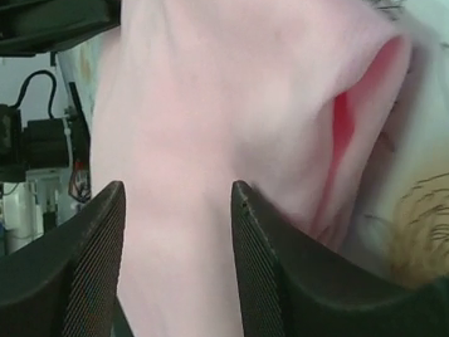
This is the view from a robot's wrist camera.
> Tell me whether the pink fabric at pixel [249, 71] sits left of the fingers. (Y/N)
N.
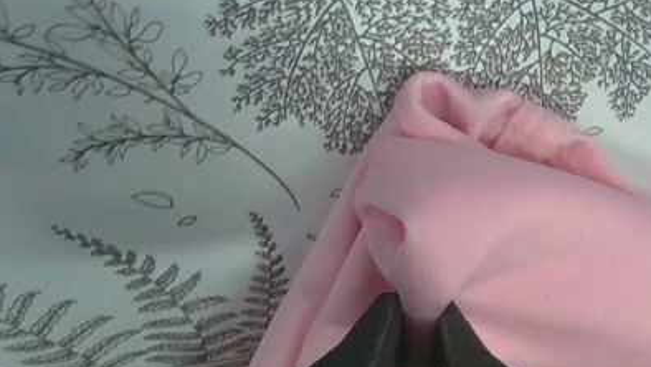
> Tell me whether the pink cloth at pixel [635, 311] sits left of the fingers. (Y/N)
N.
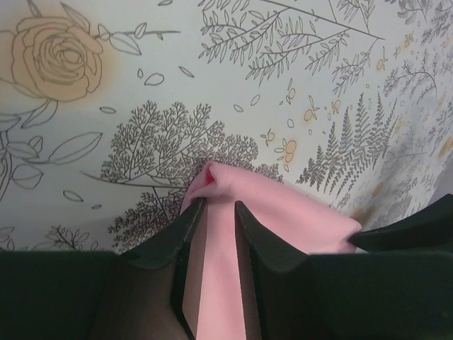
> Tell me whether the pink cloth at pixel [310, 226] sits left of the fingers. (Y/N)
N.
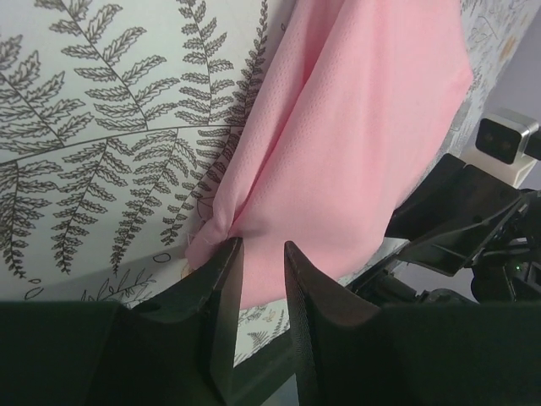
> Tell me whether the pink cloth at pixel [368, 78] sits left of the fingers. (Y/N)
N.
